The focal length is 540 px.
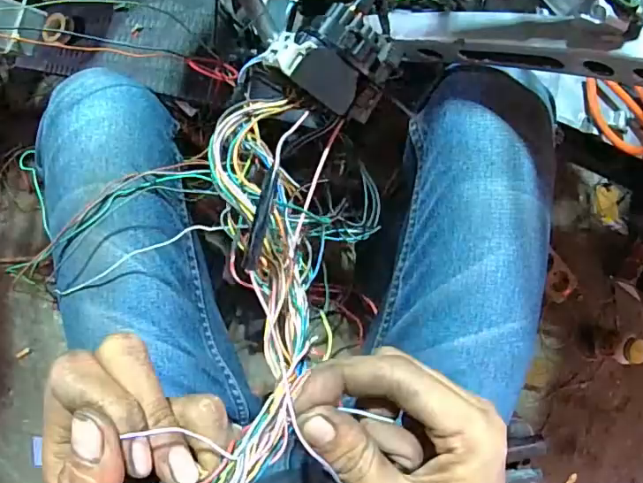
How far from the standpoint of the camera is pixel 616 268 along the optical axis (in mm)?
887

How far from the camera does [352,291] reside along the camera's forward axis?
812mm

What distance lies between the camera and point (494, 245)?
37.5cm

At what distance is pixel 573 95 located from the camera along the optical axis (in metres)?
0.48

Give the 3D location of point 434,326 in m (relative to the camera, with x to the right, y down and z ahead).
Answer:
(0.086, 0.062, 0.399)

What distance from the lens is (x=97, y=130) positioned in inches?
14.13

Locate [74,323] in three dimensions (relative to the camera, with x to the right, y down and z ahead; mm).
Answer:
(-189, 58, 381)

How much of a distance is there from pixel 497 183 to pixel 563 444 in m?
0.77

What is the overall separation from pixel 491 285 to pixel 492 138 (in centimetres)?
10.5

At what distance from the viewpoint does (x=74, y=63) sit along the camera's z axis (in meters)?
0.62

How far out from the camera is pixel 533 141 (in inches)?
14.54

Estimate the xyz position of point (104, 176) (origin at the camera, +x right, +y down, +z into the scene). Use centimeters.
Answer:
(-15.1, -5.0, 36.1)

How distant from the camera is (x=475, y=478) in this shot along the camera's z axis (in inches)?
7.99

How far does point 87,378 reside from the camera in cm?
17.4
